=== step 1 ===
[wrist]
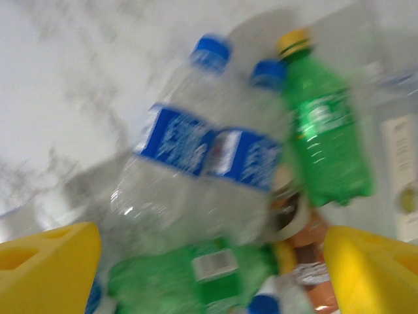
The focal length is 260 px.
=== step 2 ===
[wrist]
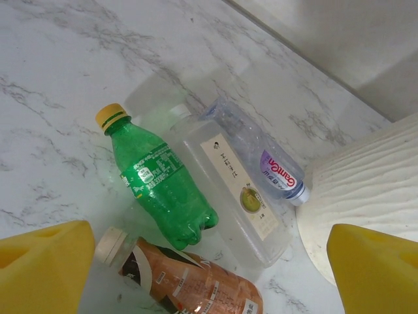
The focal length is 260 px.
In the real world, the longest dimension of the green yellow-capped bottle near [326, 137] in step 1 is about one hundred sixty-one millimetres.
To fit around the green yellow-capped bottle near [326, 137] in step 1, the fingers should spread forty-nine millimetres.
